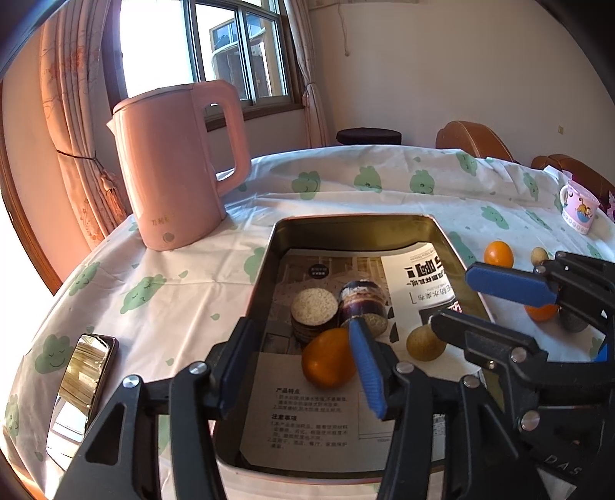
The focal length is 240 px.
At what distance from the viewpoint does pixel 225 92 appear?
0.759 ft

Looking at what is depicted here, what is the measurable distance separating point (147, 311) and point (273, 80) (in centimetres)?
221.4

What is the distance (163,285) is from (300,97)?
7.524ft

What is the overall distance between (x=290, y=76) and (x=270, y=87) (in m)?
0.27

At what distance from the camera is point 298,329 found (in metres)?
0.15

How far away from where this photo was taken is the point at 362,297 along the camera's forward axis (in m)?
0.14

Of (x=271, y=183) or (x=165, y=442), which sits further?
(x=271, y=183)

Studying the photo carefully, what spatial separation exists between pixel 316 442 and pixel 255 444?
36 millimetres

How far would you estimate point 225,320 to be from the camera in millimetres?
184

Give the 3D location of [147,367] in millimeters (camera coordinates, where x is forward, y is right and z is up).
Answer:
(151, -127, -86)

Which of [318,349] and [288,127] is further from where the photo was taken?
[288,127]

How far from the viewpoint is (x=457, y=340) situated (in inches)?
3.45

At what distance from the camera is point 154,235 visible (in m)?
0.28

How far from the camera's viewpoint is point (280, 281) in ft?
0.70

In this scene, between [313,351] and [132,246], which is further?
[132,246]

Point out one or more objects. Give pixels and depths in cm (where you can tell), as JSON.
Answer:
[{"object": "pink kettle", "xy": [173, 165], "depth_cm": 24.1}, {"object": "leaflet", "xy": [307, 423], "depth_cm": 11.5}, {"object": "open tin", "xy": [268, 269]}]

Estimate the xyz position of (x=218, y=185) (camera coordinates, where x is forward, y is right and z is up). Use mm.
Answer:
(310, -118, 112)

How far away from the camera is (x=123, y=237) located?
29.4cm
